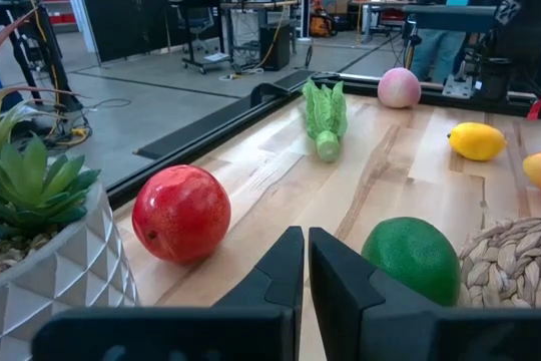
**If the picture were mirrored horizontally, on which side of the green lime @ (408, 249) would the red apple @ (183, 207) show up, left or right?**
Right.

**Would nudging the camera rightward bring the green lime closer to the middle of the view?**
Yes.

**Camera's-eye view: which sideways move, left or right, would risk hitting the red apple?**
Left.

